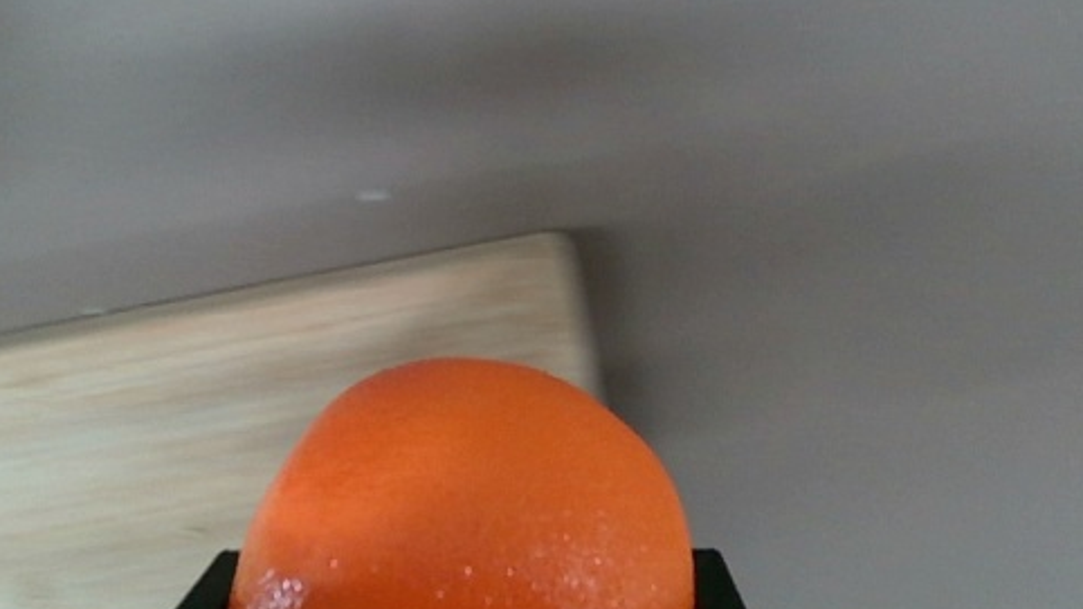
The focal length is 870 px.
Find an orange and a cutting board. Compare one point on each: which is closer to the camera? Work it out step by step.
Orange: pixel (463, 580), depth ≈ 11.8 cm
Cutting board: pixel (34, 488), depth ≈ 25.5 cm
Comparison: 11.8 < 25.5
Closer: orange
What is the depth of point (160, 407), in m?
0.25
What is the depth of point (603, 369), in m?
0.26
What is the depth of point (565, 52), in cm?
22.9
